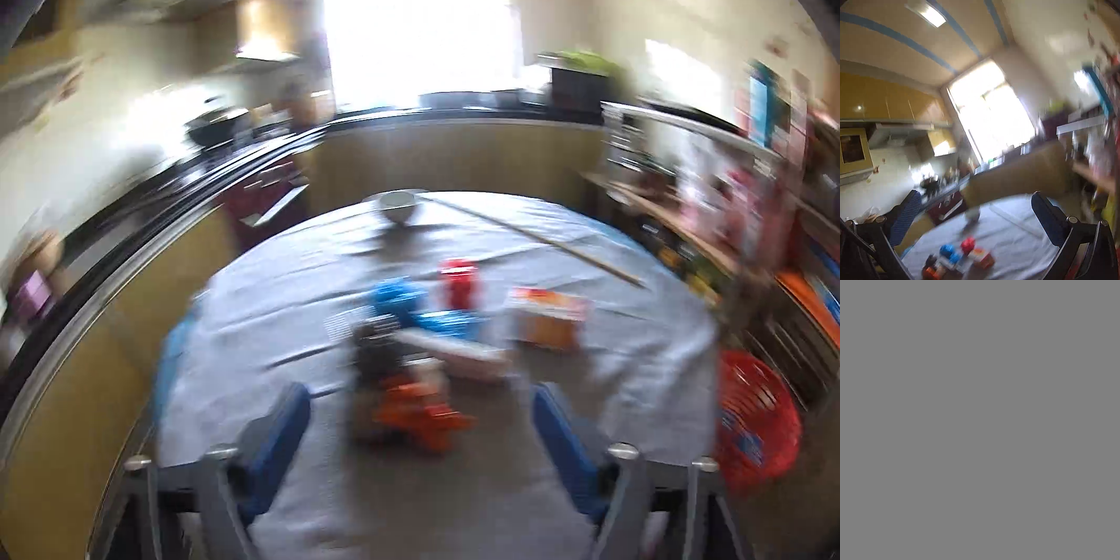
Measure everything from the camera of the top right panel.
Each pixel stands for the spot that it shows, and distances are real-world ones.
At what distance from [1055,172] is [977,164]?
1.42m

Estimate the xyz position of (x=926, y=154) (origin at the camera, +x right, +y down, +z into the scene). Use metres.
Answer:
(-0.797, 0.217, 1.881)

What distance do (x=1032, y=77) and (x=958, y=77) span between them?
1.49 meters

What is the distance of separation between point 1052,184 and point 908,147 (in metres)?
2.12

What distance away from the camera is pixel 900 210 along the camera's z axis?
0.07 metres

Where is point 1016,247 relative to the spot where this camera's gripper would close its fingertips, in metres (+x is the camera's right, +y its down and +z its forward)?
(0.138, 0.329, 0.217)

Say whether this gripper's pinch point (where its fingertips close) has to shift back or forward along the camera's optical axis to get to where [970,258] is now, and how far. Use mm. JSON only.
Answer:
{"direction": "forward", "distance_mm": 231}

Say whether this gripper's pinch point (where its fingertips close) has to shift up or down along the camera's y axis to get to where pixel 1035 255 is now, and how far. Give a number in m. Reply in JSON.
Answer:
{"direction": "down", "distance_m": 0.297}

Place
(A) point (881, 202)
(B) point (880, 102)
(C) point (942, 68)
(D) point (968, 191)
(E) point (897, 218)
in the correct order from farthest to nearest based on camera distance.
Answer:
1. (C) point (942, 68)
2. (D) point (968, 191)
3. (B) point (880, 102)
4. (A) point (881, 202)
5. (E) point (897, 218)

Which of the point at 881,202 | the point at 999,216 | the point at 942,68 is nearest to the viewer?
the point at 999,216

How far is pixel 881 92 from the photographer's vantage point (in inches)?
47.37

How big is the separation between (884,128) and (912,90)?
3.376 feet

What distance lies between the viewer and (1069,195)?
4.421 feet

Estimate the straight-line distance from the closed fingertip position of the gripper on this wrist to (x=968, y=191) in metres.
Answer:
1.66

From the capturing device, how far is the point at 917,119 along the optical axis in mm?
1649

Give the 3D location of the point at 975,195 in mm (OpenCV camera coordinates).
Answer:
(-62, 786, 1744)

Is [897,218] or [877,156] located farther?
[877,156]

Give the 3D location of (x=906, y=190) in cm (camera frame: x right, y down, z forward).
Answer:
(-94.7, 64.4, 142.7)

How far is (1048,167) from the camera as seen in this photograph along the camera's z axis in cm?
148.9

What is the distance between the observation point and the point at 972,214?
71.0cm

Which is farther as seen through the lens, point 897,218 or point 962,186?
point 962,186

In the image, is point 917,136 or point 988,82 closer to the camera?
point 917,136

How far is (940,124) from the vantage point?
2.17m

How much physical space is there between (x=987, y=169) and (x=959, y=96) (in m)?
1.64

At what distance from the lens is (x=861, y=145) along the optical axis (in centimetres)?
85.9

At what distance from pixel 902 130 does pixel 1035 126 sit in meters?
2.00

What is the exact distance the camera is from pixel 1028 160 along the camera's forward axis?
159.2 cm
